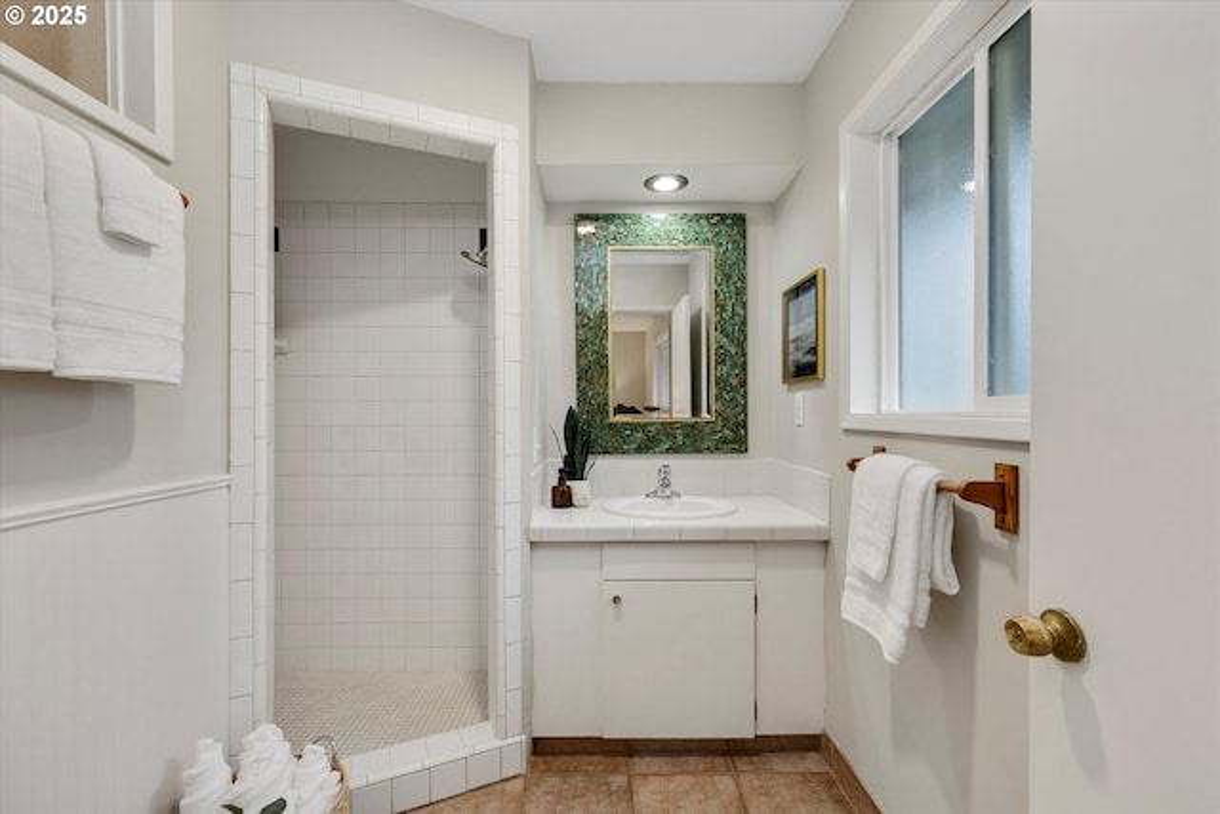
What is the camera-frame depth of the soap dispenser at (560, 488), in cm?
215.0
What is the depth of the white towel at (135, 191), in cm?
98.3
